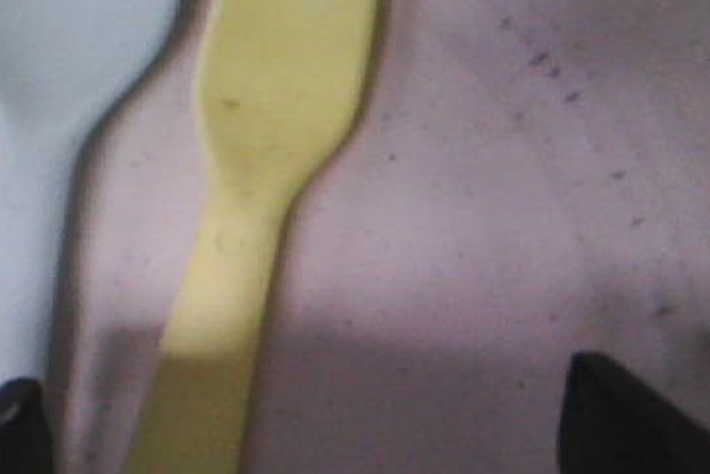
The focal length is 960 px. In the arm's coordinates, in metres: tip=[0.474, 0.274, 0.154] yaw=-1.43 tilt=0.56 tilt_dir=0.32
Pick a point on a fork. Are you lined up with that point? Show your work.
Fork: pixel (291, 24)
Spot straight below the gripper: (339, 426)
Offset right in the image: about -0.004 m
Offset up in the image: about 0.058 m
Image right, in the arm's axes = (cos(yaw), sin(yaw)) = (cos(-1.43), sin(-1.43)) = (0.140, -0.990)
Image up, in the arm's axes = (-sin(yaw), cos(yaw)) = (0.990, 0.140)
Move = offset right * image right + offset up * image up = -0.004 * (0.140, -0.990) + 0.058 * (0.990, 0.140) = (0.057, 0.012) m
Target = tip + move = (0.474, 0.274) + (0.057, 0.012) = (0.531, 0.286) m
Distance to move = sqrt(0.057^2 + 0.012^2) = 0.058 m
Lined up (within 0.02 m)? 0.058 >= 0.02, so no
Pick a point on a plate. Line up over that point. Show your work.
Plate: pixel (582, 164)
Spot straight below the gripper: (339, 426)
Offset right in the image: about 0.038 m
Offset up in the image: about 0.037 m
Image right, in the arm's axes = (cos(yaw), sin(yaw)) = (cos(-1.43), sin(-1.43)) = (0.140, -0.990)
Image up, in the arm's axes = (-sin(yaw), cos(yaw)) = (0.990, 0.140)
Move = offset right * image right + offset up * image up = 0.038 * (0.140, -0.990) + 0.037 * (0.990, 0.140) = (0.042, -0.032) m
Target = tip + move = (0.474, 0.274) + (0.042, -0.032) = (0.516, 0.242) m
Distance to move = sqrt(0.042^2 + (-0.032)^2) = 0.053 m
Lined up before moving (within 0.02 m)? 0.053 >= 0.02, so no
